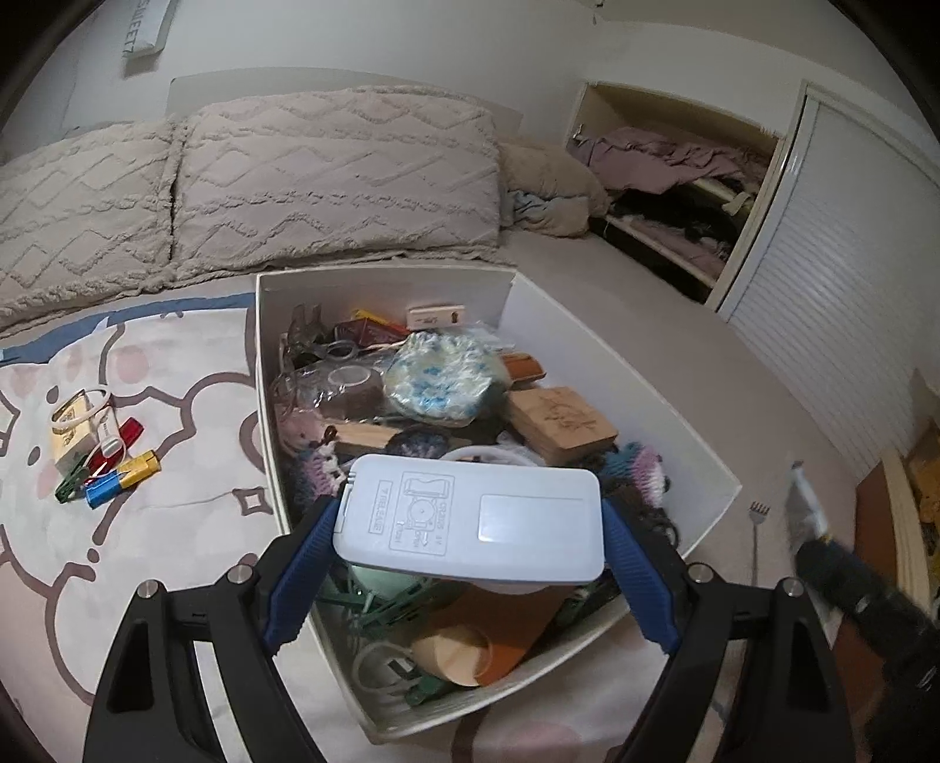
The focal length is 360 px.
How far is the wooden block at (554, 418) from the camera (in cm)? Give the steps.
Actual size: about 6.6 cm
Endpoints: (525, 389), (589, 453)
Size in the image = sqrt((589 - 525)^2 + (453 - 389)^2) = 91 px
Depth = focal length * actual size / size in the image = 360 * 6.6 / 91 = 26.1 cm
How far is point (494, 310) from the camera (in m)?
0.392
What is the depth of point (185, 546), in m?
0.176
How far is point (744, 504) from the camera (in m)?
0.346
